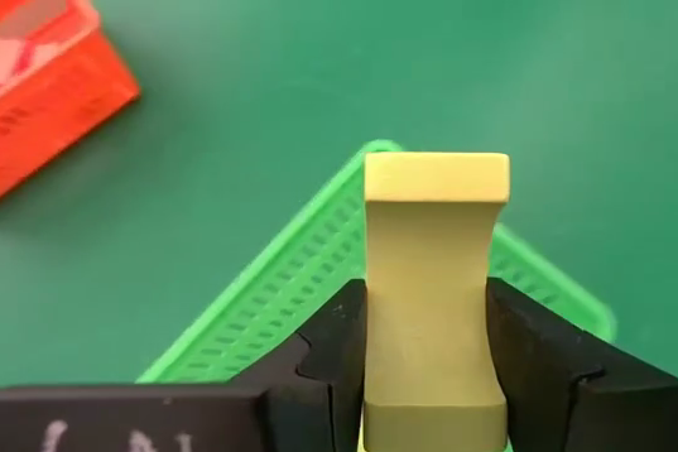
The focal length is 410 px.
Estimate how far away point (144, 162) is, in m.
0.24
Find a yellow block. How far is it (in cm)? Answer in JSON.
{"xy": [436, 193], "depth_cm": 8.3}
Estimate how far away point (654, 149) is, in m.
0.22
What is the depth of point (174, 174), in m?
0.23
